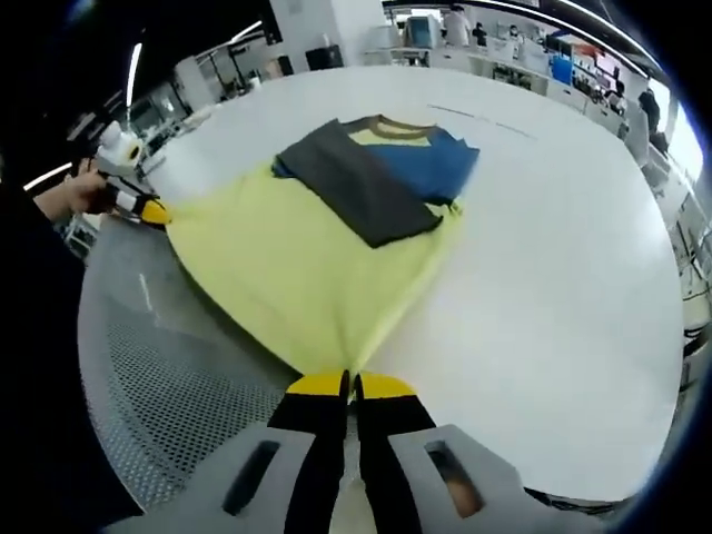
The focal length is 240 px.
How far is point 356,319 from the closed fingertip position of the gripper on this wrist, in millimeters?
57

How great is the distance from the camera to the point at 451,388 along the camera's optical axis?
0.157 metres

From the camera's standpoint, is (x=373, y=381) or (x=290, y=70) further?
(x=290, y=70)

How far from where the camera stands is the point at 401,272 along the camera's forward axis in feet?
0.680

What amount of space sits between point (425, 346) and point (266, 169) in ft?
1.200

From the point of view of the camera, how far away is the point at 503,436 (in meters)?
0.122

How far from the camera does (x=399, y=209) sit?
9.89 inches

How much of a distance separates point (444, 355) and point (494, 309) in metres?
0.064

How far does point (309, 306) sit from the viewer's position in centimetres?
19.6

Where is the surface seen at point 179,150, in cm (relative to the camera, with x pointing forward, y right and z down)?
(76.2, -78.1, -53.4)

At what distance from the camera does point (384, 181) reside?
27.9 centimetres

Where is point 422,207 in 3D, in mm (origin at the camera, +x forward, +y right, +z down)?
(248, 78, -67)

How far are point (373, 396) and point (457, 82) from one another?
935 millimetres

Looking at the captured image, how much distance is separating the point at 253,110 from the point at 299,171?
0.728m

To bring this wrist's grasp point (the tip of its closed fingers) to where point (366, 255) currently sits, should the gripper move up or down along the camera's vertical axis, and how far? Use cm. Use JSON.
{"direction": "up", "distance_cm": 6.8}

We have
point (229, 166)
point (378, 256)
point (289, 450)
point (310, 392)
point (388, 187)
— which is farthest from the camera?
point (229, 166)

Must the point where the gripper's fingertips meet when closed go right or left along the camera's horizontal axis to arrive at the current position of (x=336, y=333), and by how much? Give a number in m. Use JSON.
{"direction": "left", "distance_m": 0.023}

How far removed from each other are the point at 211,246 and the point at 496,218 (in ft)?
1.137

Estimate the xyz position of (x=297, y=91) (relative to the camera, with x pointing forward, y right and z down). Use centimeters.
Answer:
(76.8, -22.6, -74.0)

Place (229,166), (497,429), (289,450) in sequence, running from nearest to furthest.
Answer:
(289,450)
(497,429)
(229,166)

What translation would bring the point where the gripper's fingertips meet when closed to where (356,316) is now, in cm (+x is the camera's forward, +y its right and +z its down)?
(5.7, -0.7, -1.7)

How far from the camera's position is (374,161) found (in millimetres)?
305

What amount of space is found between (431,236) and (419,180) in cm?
9.4

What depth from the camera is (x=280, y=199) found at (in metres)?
0.302

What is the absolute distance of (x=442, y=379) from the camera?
163 mm

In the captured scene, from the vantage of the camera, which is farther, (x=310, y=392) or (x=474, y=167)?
(x=474, y=167)
